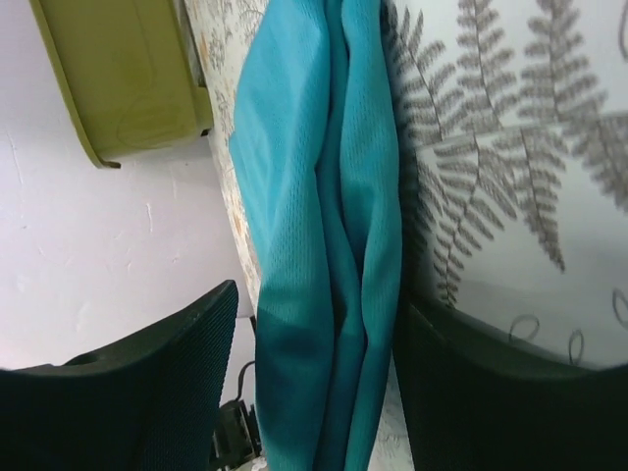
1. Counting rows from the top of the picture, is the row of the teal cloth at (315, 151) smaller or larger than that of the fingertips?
Smaller.
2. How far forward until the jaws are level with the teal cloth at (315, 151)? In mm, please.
14 millimeters.
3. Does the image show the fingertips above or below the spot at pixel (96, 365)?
Above.
